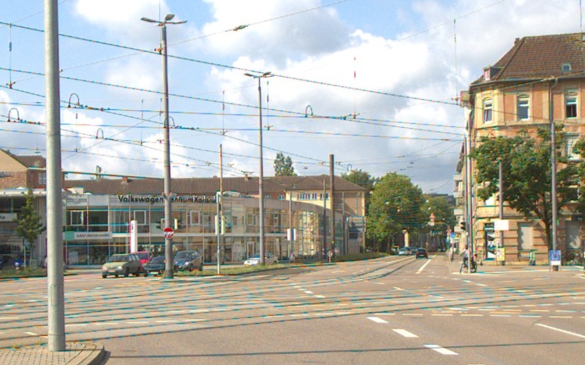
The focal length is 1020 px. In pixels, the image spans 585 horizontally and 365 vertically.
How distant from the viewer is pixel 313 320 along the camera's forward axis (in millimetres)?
22589

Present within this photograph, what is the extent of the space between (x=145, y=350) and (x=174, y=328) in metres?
4.33

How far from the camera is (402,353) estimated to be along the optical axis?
16515mm

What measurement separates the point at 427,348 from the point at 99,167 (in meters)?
42.3

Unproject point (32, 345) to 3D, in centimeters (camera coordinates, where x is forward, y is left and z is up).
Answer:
(1558, 406, -243)

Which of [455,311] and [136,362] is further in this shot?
[455,311]

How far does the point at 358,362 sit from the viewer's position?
15.2 m

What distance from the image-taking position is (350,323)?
71.4 ft

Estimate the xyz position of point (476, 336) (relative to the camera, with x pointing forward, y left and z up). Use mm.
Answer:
(19747, -3492, -2807)

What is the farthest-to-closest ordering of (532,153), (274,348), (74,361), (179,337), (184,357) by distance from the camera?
1. (532,153)
2. (179,337)
3. (274,348)
4. (184,357)
5. (74,361)

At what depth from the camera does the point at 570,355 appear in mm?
16552

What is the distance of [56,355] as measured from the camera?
14166mm

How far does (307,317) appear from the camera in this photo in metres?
23.6

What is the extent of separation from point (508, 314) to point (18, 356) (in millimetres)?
14342

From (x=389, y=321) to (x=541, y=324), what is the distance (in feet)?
10.5

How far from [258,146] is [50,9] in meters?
63.7

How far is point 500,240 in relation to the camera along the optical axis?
78334mm

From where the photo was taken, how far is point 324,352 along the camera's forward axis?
1646cm

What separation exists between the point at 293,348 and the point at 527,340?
465cm

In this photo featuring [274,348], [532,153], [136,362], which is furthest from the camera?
[532,153]

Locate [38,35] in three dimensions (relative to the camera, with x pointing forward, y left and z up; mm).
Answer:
(18890, 4737, 2636)

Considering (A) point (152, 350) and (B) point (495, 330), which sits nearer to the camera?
(A) point (152, 350)

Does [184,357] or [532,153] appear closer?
[184,357]
